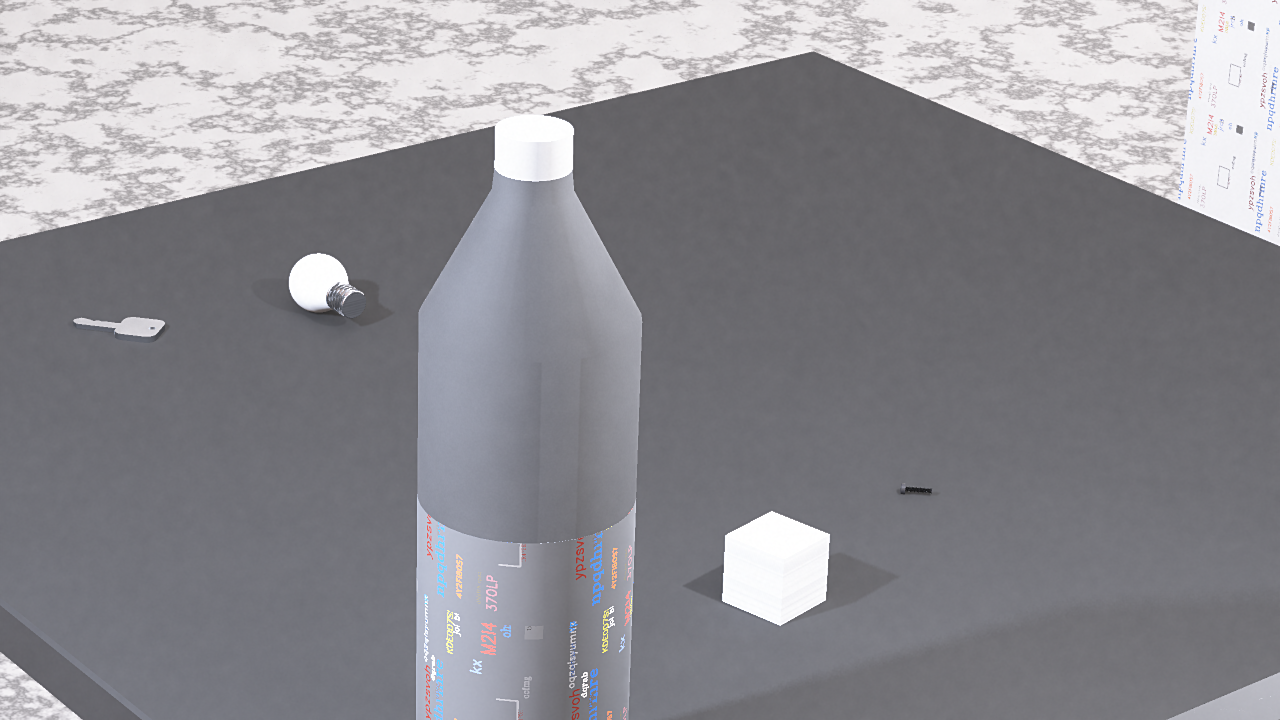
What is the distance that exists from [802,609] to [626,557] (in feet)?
0.86

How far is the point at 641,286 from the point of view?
6.400 ft

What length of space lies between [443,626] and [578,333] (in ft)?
0.46

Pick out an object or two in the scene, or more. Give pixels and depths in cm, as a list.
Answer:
- cube [775,568]: 157.2 cm
- key [126,328]: 186.2 cm

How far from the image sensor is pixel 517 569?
1316 mm

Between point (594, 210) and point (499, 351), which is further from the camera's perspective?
point (594, 210)

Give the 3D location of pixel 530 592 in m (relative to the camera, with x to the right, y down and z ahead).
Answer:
(-0.043, 0.091, 1.321)

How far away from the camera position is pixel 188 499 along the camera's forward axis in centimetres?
168.1

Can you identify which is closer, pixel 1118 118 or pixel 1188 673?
pixel 1188 673

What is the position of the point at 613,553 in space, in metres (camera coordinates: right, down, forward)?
(-0.011, 0.077, 1.334)

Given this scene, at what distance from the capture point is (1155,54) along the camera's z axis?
4944 millimetres

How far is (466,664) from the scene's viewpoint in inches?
52.77

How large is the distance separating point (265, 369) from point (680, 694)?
40.7 cm

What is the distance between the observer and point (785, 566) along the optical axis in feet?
5.15

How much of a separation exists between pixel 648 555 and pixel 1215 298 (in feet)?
1.57

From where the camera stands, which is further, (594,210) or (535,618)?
(594,210)

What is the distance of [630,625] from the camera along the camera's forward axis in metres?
1.37

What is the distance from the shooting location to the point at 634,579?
1619 millimetres
